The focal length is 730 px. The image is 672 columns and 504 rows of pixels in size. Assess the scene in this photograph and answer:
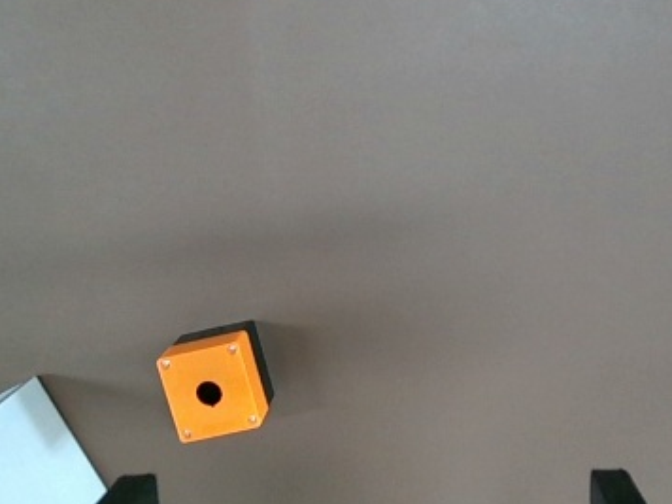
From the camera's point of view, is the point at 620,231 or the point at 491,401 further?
the point at 491,401

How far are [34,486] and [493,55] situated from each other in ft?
1.724

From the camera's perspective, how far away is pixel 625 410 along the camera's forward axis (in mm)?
665

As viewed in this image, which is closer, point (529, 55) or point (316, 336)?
point (529, 55)

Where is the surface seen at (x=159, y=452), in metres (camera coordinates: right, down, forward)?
(-0.164, 0.188, 0.723)

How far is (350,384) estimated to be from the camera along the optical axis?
2.258 ft

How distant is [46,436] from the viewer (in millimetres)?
684

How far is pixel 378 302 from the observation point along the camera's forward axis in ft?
2.192

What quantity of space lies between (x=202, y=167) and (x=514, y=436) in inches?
14.92

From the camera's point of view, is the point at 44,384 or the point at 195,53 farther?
the point at 44,384

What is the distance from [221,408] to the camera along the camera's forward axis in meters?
0.638

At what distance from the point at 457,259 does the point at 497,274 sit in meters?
0.039

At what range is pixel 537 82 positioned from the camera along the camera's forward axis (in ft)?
1.998

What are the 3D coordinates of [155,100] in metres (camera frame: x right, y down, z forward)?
(-0.155, -0.132, 0.651)

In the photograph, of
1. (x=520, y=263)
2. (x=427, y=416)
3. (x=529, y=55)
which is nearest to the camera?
(x=529, y=55)

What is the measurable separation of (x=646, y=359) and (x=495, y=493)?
0.193 metres

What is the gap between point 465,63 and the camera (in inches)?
24.14

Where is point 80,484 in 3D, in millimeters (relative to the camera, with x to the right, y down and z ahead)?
(-228, 208, 698)

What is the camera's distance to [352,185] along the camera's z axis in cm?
64.8

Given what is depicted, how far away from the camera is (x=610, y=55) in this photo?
23.50 inches

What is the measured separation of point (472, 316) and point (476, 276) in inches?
1.47

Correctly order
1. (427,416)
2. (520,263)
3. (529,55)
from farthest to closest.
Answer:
1. (427,416)
2. (520,263)
3. (529,55)

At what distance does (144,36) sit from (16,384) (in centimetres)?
34.4
